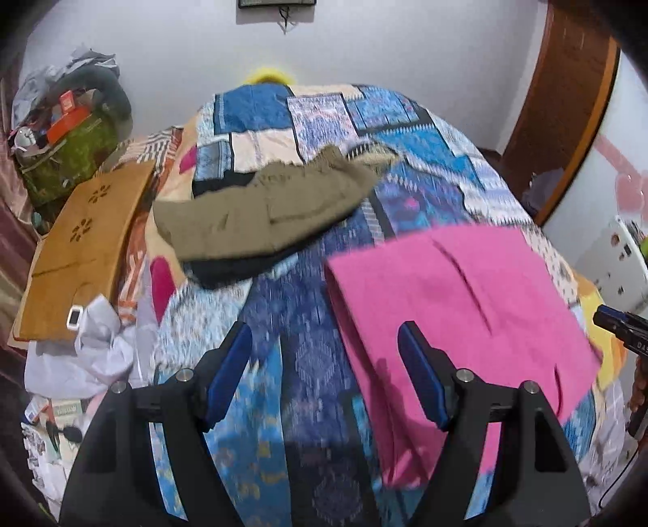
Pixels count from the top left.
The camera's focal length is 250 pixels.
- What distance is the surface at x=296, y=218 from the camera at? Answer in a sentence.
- The range from the camera to the surface at x=296, y=218 is 36.2cm.
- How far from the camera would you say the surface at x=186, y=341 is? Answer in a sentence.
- The picture puts the surface at x=186, y=341 at a depth of 25.3cm.
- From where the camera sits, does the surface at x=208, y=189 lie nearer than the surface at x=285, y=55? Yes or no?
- yes
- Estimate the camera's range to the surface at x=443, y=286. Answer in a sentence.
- The range from the camera to the surface at x=443, y=286 is 19.5cm.
